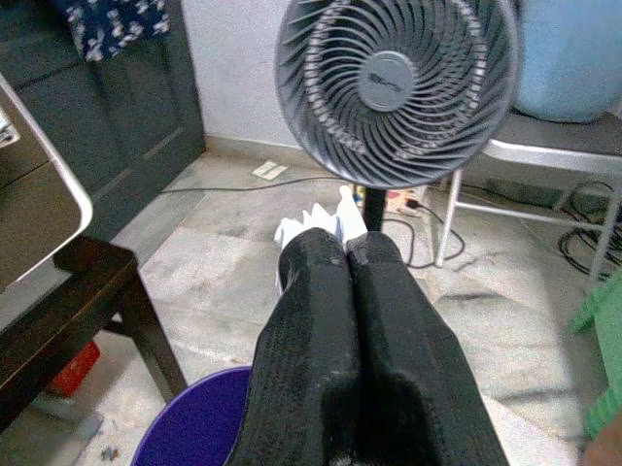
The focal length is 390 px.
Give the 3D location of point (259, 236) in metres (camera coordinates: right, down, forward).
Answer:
(-0.167, 0.023, 1.203)

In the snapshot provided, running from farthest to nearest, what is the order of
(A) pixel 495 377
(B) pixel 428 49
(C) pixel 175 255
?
(C) pixel 175 255 > (A) pixel 495 377 > (B) pixel 428 49

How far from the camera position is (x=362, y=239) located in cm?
9.1

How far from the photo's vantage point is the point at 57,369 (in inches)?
19.71

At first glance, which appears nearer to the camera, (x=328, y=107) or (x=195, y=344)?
(x=328, y=107)

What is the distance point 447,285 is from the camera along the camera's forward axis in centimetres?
105.6

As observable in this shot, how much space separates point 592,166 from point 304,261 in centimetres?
100.2

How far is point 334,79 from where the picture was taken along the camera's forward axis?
43.6 cm

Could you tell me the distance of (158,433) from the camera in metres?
0.516

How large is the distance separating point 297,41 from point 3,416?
0.532 m

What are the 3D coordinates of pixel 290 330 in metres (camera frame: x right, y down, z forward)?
(-0.004, 0.016, 0.061)

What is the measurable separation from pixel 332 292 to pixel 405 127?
40.2 centimetres

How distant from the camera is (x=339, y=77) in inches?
17.07

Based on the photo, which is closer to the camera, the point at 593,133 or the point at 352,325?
the point at 352,325

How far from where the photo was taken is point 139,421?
0.808 metres

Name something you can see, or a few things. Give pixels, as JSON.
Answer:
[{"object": "white paper scrap", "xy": [314, 221]}]

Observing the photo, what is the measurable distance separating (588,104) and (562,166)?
208 millimetres

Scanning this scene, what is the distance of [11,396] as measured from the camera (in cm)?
44.0
